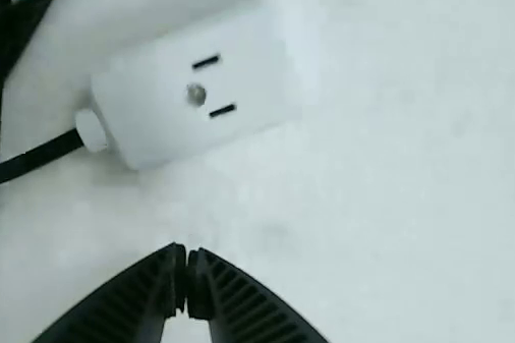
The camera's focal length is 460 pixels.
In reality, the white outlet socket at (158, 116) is 3.1 cm wide.
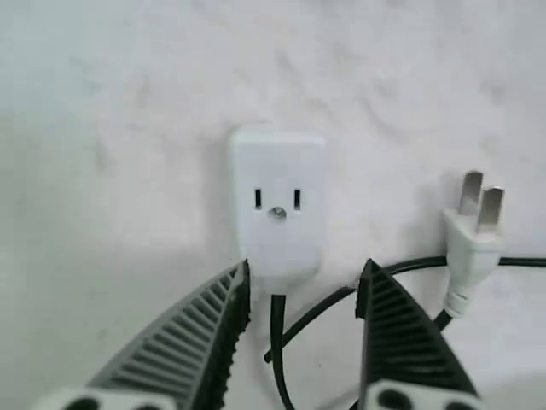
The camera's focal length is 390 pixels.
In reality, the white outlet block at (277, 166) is 3.3 cm wide.
